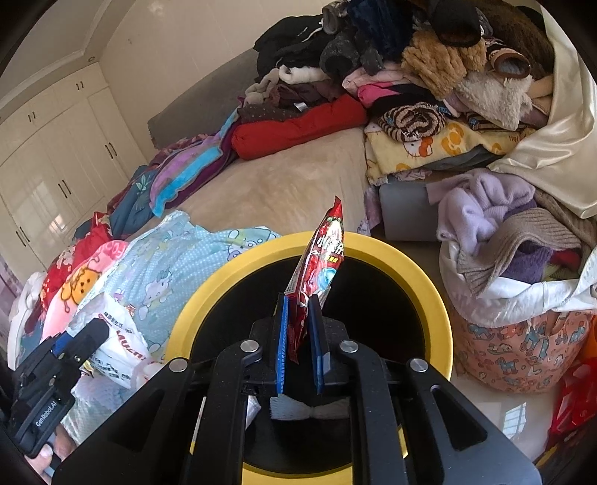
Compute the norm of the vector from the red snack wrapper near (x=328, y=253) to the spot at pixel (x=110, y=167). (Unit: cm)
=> about 323.1 cm
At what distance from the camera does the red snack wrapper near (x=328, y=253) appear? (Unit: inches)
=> about 5.2 in
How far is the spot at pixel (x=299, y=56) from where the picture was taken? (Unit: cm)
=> about 67.0 cm
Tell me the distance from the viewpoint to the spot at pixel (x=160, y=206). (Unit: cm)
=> about 71.3 cm
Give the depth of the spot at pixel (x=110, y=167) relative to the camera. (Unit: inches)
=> about 81.4 in
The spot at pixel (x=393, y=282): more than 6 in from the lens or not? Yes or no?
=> yes
